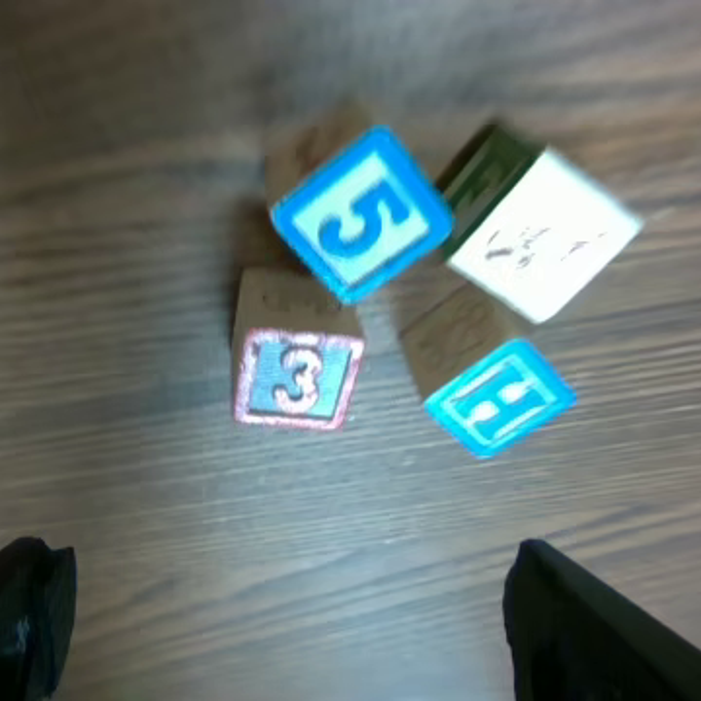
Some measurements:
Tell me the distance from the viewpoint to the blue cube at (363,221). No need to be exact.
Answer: 13 cm
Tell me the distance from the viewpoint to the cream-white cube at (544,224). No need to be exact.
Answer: 14 cm
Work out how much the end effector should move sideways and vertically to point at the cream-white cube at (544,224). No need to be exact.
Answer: 6 cm to the right; 4 cm up
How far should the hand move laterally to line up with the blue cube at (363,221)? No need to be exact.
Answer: 2 cm to the right
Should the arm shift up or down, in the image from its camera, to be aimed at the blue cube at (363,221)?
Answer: up
